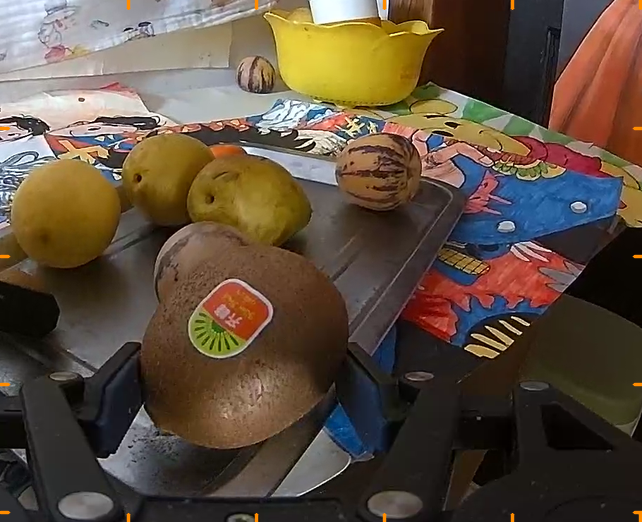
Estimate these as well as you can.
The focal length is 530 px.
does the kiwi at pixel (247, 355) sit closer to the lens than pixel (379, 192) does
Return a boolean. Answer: true
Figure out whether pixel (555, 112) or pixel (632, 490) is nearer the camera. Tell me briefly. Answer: pixel (632, 490)
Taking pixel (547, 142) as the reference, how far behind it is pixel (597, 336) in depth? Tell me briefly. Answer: Approximately 0.142 metres.
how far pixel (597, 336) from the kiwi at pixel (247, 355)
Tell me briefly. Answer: approx 0.707 metres
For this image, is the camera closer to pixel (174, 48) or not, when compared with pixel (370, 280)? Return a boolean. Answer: false
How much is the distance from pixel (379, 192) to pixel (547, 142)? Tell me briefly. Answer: Around 0.325 metres.
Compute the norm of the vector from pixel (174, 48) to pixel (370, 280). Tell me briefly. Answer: They're about 0.465 metres apart.
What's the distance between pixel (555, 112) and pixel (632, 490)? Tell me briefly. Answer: It comes to 0.845 metres.
